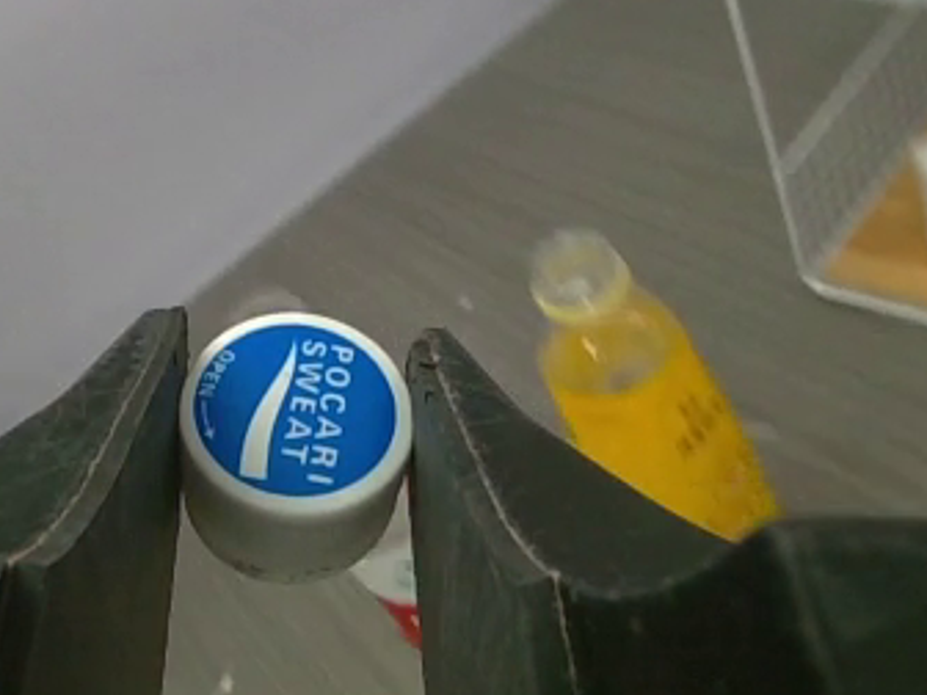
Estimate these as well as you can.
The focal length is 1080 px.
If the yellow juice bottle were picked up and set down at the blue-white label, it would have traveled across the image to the left.
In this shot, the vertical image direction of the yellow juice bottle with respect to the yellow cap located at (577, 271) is down.
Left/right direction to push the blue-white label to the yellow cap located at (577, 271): right.
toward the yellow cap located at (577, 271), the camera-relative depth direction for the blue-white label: farther
